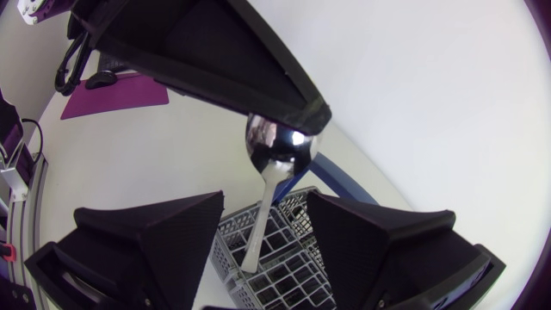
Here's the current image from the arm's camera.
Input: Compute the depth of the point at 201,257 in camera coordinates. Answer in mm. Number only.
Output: 84
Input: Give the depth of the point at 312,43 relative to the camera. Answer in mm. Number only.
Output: 736
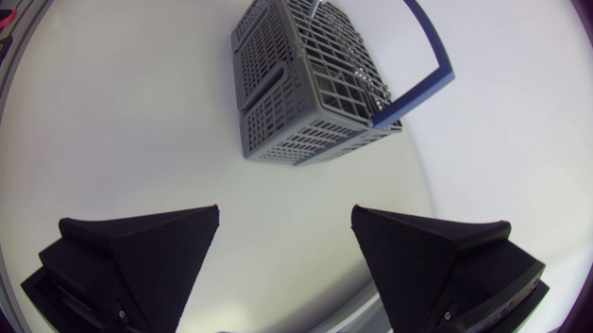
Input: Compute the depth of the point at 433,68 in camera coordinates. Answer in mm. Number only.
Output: 519
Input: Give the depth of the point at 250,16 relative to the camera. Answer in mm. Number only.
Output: 219
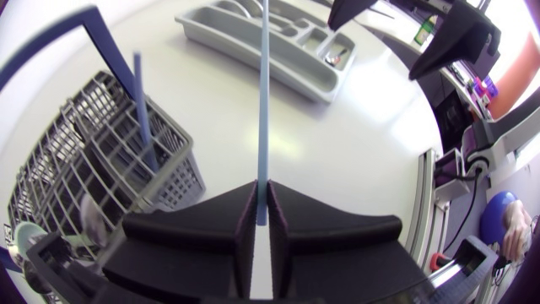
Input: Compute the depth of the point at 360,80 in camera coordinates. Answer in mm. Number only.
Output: 379
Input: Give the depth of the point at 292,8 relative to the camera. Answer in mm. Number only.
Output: 437
